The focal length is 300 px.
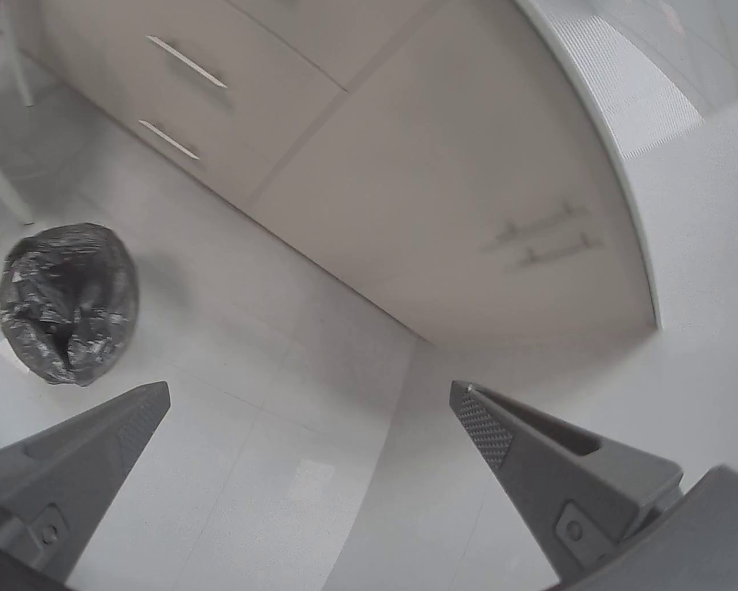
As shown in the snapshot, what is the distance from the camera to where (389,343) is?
1099 mm

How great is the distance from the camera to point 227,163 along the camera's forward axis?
20.67 inches

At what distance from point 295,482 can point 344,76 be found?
960mm

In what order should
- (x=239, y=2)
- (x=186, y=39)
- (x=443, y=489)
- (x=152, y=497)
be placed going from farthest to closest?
(x=443, y=489)
(x=152, y=497)
(x=186, y=39)
(x=239, y=2)

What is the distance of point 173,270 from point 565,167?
81.9 cm

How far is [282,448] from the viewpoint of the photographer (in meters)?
0.780

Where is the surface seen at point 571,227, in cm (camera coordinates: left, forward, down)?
(-32.5, 43.0, -9.3)

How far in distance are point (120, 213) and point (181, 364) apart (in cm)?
41.6

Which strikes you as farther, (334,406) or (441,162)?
(334,406)

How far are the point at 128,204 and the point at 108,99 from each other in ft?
0.892

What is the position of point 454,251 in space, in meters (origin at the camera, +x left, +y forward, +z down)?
(-0.166, 0.575, -0.080)

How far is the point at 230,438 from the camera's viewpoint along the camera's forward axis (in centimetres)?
69.0

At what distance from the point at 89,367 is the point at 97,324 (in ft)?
0.227

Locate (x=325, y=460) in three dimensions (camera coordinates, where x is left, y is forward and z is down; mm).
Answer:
(113, 861, 504)

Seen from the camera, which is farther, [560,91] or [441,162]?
[441,162]

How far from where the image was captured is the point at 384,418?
3.396 feet

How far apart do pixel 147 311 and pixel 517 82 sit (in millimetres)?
819

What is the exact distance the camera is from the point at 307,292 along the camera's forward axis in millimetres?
903

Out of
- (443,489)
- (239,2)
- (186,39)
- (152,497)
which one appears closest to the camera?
(239,2)

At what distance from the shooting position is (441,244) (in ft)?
1.865

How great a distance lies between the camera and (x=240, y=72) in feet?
1.075

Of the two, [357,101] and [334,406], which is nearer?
[357,101]

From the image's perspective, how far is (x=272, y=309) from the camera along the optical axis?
0.818 metres
